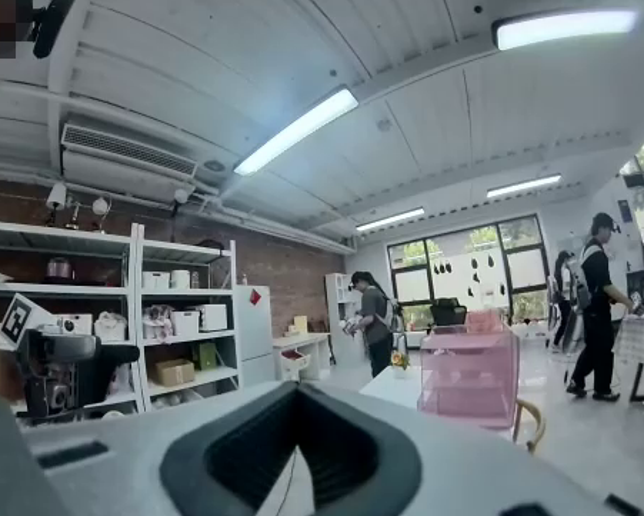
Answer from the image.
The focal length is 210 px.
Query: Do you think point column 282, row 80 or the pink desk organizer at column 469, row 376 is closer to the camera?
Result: The pink desk organizer at column 469, row 376
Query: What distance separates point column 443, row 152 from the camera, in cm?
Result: ~247.1 cm
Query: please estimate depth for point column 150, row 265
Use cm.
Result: ~201.0 cm
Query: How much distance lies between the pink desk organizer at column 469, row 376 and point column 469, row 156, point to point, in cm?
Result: ~305.0 cm
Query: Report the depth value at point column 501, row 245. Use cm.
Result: ~405.6 cm
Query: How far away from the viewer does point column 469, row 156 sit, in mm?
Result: ~2531 mm
